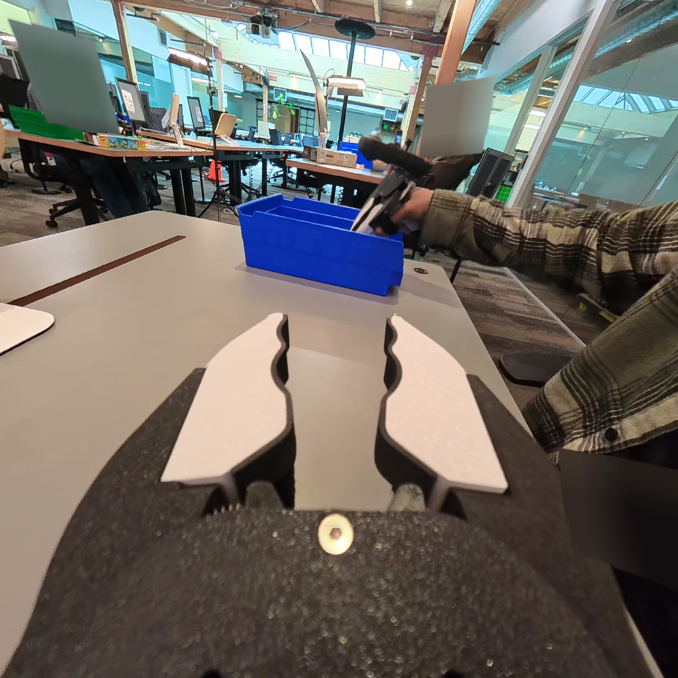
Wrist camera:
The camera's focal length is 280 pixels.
Pixel (283, 305) is at a depth of 17 inches.
The distance from pixel (455, 228) to pixel (303, 653) is 21 inches.
Taking depth into account, pixel (491, 208) and pixel (283, 305) are 15 inches apart.
